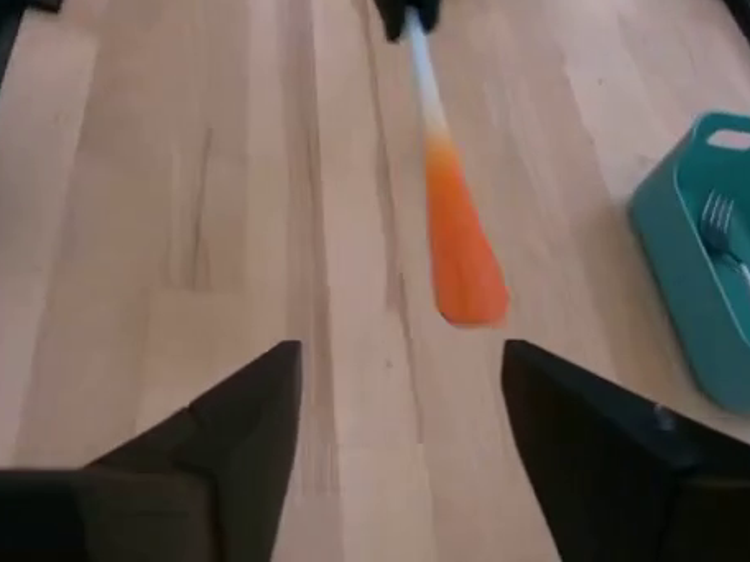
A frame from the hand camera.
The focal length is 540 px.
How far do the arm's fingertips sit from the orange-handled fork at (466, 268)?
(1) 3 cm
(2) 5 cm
(1)
